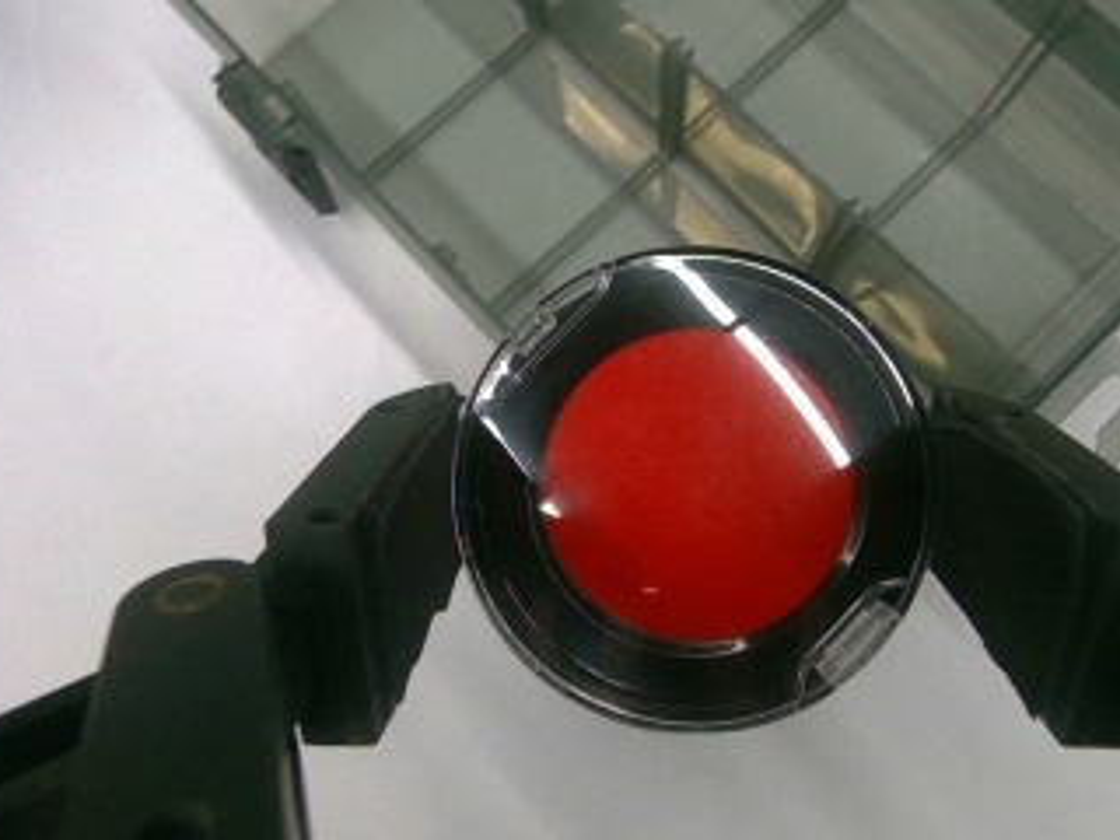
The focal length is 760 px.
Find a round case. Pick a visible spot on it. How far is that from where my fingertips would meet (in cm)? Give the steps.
Where the fingertips would meet: pixel (692, 464), depth ≈ 11.2 cm
Round case: pixel (698, 477), depth ≈ 9.0 cm
Forward = object depth − fingertip depth = 9.0 − 11.2 = -2.2 cm
Right of the fingertips ≈ -0.1 cm
Down from the fingertips ≈ 0.0 cm
Straight-line distance = √(forward² + right² + down²) = √((-2.2)² + (-0.1)² + 0.0²) = 2.2 cm
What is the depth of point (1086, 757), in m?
0.167
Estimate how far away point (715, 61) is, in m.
0.193
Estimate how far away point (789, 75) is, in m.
0.192
